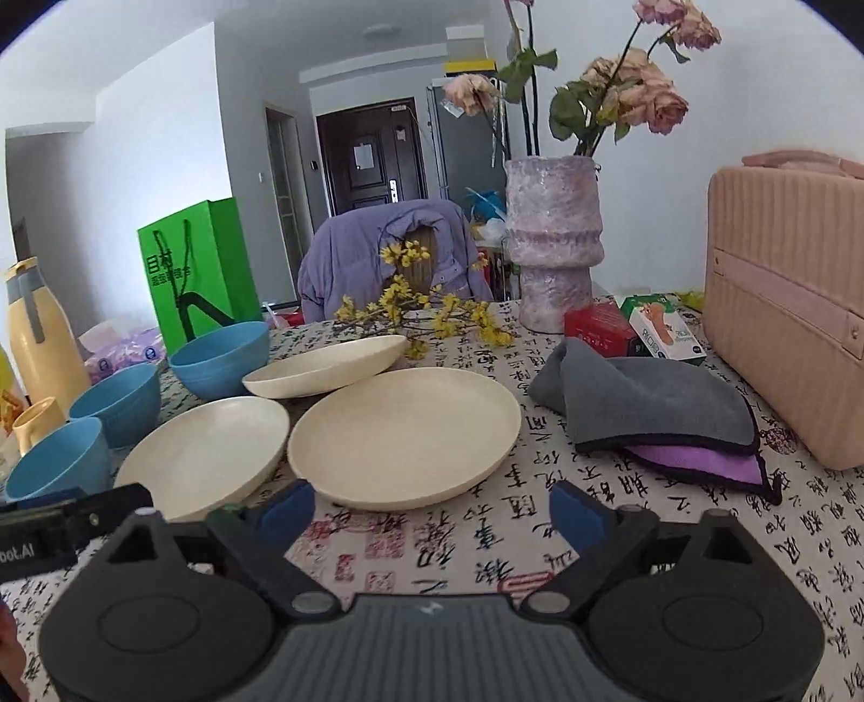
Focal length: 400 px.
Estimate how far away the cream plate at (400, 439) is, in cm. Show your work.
Real size ≈ 19.3 cm
Edge pixels: (292, 467), (520, 410)
Size in pixels = √((520 - 292)² + (467 - 410)²) = 235 px
Depth = focal length × real size / size in pixels = 400 × 19.3 / 235 = 32.9 cm
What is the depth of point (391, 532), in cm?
26.6
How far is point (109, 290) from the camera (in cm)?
266.0
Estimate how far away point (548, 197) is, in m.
0.446
